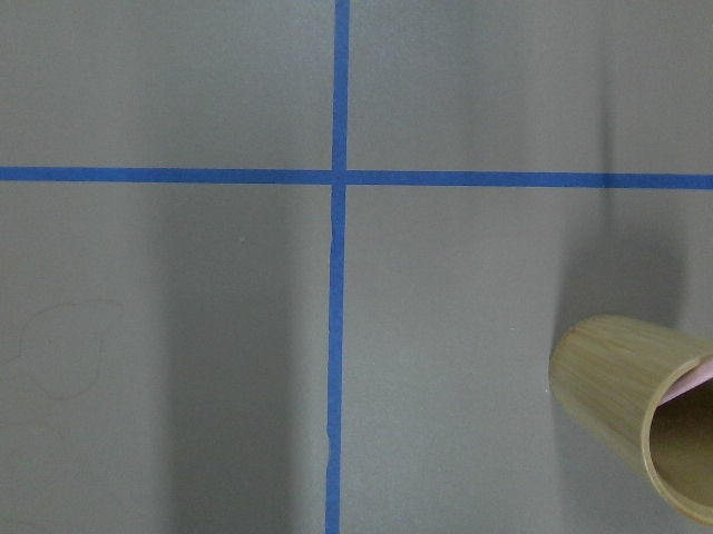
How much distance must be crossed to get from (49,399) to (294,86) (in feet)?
0.934

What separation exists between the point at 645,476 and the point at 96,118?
39.4cm

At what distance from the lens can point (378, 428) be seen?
36.4 centimetres

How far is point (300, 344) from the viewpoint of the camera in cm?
36.3

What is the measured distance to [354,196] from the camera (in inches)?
14.08

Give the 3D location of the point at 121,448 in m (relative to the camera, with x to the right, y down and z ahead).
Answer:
(-0.170, 0.132, 0.370)

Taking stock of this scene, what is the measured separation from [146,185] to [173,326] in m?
0.101

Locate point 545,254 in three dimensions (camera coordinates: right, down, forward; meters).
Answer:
(0.129, -0.008, 0.355)

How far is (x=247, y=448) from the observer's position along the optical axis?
367 millimetres

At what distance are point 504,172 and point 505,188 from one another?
0.011 metres

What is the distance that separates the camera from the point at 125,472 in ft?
1.216

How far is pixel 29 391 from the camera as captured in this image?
14.59 inches

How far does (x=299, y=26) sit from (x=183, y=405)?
278 millimetres

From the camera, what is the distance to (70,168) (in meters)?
0.362

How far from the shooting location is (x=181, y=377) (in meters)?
0.367

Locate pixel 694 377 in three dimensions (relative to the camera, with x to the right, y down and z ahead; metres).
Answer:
(0.155, 0.052, 0.237)

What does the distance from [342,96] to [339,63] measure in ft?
0.072

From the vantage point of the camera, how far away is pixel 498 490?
1.189 feet
